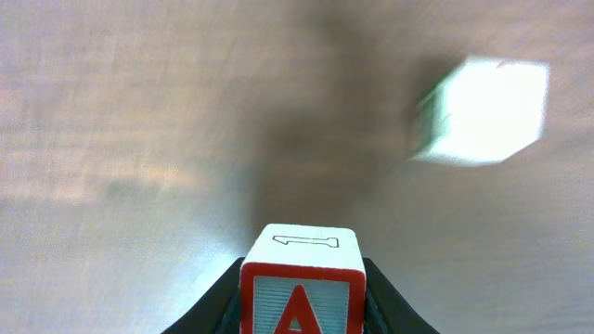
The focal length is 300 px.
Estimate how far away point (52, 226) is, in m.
0.148
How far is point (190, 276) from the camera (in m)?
0.144
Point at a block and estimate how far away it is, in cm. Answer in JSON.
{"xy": [302, 276], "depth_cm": 7.1}
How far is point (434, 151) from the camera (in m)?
0.135
